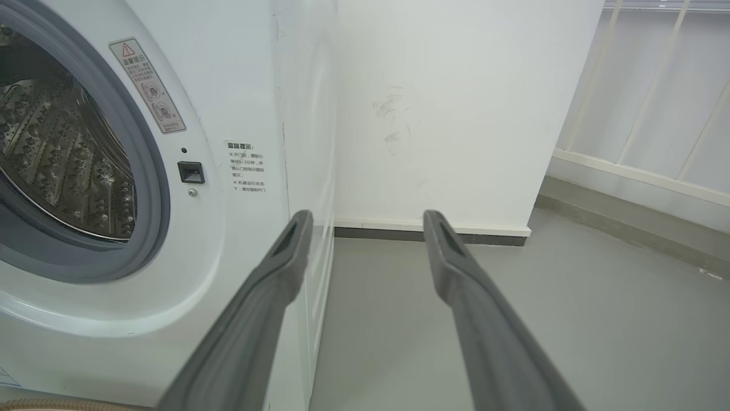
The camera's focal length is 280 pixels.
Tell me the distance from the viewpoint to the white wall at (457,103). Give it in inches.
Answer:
about 32.3 in
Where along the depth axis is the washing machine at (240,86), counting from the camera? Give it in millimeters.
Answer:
about 225 mm
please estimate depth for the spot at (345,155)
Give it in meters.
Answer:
about 0.910 m
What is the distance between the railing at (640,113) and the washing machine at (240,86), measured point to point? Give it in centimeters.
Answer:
about 151.6 cm
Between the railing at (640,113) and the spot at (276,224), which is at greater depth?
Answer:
the railing at (640,113)
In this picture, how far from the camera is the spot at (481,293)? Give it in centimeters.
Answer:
about 7.5 cm
